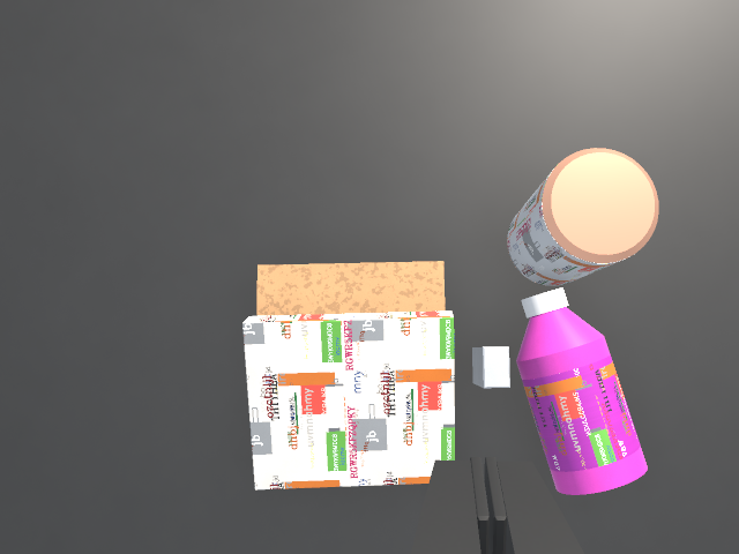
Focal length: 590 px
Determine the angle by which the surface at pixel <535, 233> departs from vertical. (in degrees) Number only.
0
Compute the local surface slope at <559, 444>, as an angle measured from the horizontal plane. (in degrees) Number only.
52
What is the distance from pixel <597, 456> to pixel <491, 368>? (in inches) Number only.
3.3
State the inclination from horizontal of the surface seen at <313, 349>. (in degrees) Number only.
18
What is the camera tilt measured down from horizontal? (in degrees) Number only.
82
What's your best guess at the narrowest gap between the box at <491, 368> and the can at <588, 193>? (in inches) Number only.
2.2
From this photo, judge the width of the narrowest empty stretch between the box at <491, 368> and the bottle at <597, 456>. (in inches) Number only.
0.4
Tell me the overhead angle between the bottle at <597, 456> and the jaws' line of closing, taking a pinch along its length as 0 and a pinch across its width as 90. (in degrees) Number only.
73
